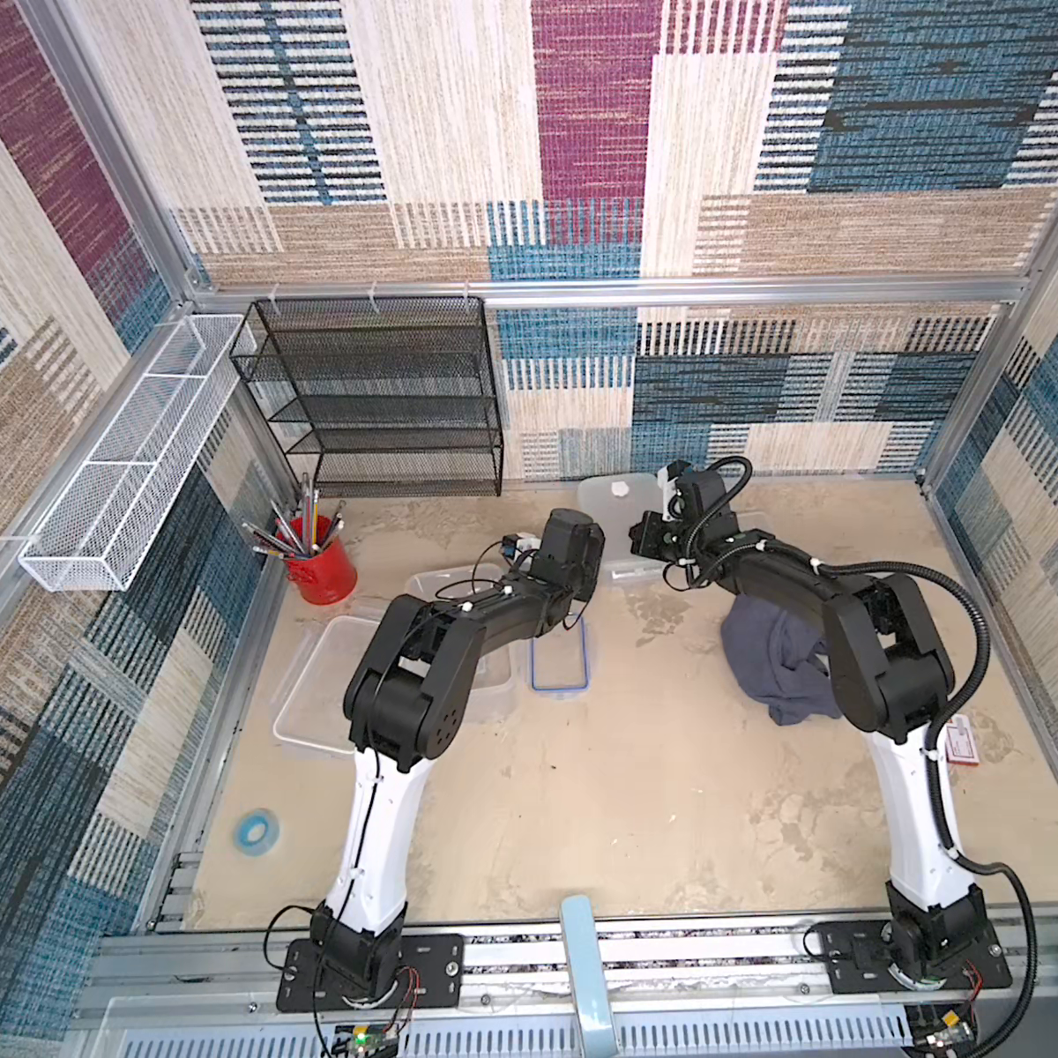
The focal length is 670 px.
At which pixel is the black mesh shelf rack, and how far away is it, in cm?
(377, 391), 110.8 cm
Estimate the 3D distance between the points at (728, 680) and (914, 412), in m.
0.586
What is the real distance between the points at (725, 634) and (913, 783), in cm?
40.5
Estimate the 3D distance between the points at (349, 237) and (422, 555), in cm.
48.6
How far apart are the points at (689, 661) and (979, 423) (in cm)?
64.5
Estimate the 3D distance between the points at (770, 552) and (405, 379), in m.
0.674
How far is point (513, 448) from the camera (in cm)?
120.6
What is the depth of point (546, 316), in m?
1.010
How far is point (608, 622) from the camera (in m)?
1.046
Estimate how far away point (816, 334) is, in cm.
104.5
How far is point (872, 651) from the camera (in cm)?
60.0
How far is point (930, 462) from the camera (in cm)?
122.3
